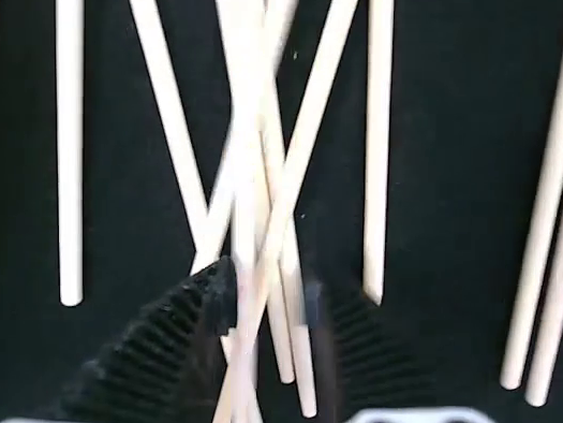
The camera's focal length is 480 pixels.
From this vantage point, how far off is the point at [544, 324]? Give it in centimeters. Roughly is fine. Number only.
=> 15
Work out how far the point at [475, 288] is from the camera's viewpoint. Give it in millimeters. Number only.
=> 147
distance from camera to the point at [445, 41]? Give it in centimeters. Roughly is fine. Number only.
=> 13
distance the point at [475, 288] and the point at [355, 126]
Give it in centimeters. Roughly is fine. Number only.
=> 6
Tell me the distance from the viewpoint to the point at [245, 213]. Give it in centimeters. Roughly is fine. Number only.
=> 13
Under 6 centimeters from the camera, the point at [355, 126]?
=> no
